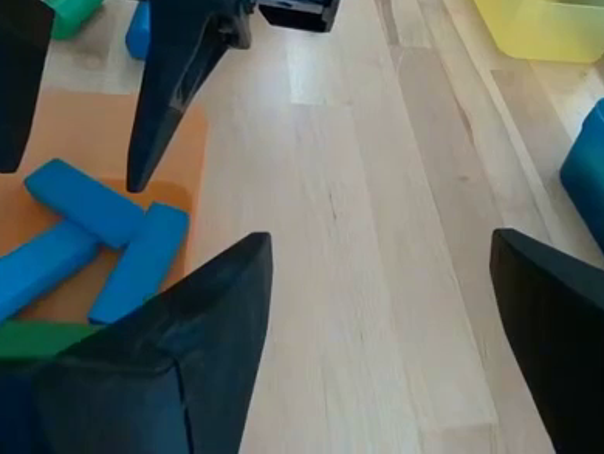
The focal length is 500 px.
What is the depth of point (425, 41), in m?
0.47
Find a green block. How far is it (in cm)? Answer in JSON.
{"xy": [24, 338], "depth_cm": 23.7}
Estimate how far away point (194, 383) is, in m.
0.06
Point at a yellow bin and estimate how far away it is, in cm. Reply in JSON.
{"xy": [561, 5], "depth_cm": 43.4}
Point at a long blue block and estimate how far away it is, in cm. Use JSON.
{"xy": [61, 188], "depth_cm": 28.6}
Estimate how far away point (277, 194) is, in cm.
33.7
